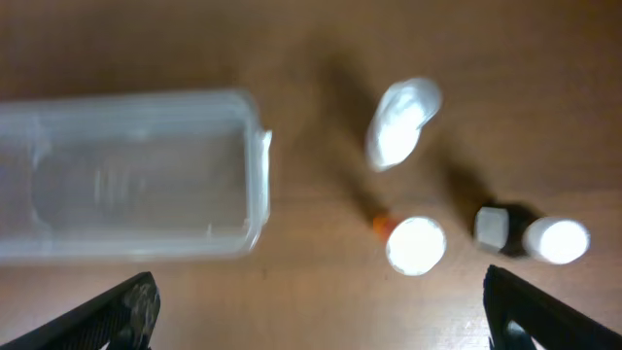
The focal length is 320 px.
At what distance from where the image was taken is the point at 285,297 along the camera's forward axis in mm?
348

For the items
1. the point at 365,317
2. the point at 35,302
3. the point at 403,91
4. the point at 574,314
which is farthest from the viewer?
the point at 35,302

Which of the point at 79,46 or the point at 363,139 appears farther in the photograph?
the point at 79,46

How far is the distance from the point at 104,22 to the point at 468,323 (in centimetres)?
54.7

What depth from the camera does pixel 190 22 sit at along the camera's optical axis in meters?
0.376

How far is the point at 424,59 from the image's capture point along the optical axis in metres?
0.351

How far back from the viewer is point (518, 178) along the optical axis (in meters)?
0.335

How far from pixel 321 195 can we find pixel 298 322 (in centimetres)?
14.1

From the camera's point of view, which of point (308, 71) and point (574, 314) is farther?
point (308, 71)

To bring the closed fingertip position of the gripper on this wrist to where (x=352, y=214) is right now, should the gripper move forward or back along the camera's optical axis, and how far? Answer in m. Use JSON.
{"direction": "forward", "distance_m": 0.252}

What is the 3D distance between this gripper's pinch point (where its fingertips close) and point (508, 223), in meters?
0.244

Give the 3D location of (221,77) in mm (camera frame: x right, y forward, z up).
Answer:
(-102, 368, 113)

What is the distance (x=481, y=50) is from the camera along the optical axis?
346 mm

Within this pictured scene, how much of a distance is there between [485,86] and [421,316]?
260 mm

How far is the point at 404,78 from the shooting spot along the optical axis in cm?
35.1

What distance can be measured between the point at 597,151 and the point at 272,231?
35.8 centimetres

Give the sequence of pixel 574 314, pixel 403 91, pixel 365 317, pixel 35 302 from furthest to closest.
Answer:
pixel 35 302 > pixel 365 317 > pixel 403 91 > pixel 574 314

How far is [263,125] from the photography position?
36.1 cm

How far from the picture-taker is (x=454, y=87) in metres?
0.346

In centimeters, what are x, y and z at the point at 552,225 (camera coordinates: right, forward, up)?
(17.6, 22.4, -3.7)

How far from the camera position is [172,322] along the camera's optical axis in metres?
0.357

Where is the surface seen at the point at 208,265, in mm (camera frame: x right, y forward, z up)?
(-113, 357, -104)

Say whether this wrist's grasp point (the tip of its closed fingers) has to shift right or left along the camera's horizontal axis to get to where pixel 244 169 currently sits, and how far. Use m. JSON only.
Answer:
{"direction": "left", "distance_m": 0.072}

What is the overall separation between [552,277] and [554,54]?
9.40 inches

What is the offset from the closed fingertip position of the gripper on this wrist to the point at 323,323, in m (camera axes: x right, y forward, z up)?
(0.017, 0.248, -0.128)

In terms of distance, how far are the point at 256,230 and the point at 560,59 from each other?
15.05 inches

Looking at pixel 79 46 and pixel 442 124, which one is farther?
pixel 79 46
